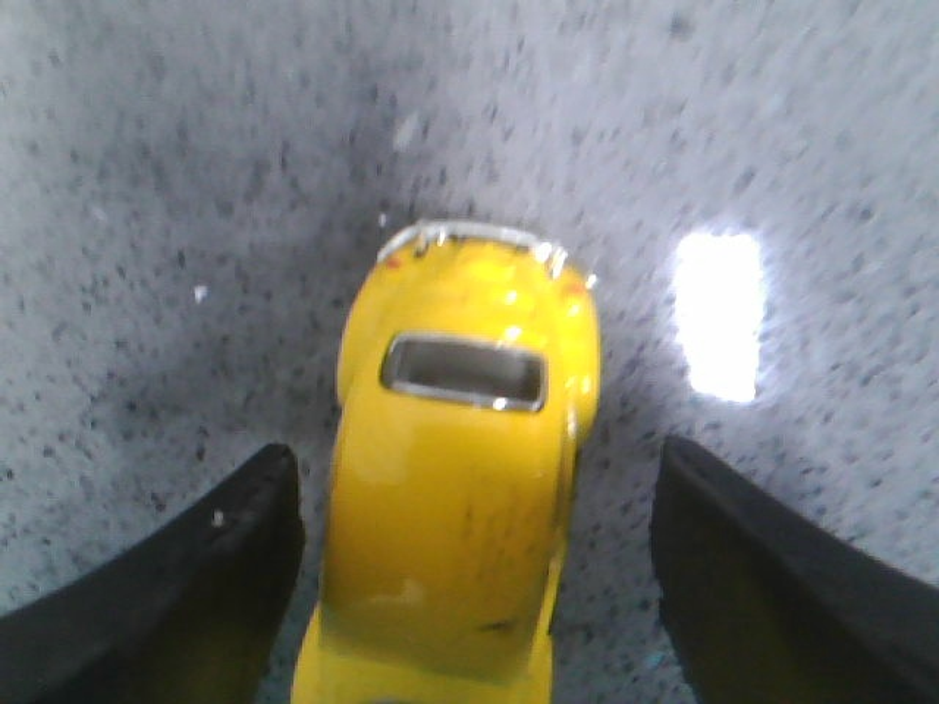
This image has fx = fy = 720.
hand-cam up/down offset from the gripper axis to the yellow beetle near (467, 382):
Up: 26mm
